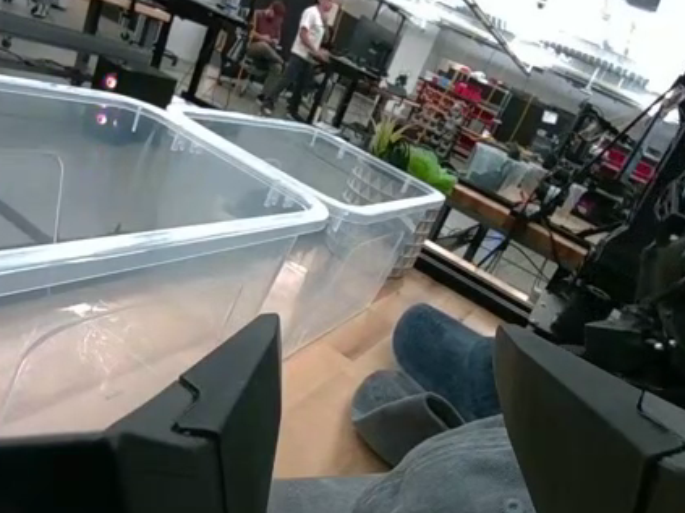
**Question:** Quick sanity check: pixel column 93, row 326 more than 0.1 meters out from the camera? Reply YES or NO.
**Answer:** YES

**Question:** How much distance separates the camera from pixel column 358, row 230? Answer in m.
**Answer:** 0.415

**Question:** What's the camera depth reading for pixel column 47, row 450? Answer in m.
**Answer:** 0.038

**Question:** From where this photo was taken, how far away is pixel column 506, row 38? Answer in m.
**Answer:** 4.523

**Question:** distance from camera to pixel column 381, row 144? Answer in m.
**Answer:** 0.765

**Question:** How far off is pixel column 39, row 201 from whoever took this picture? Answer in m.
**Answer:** 0.365

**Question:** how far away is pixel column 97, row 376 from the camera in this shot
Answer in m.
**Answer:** 0.251

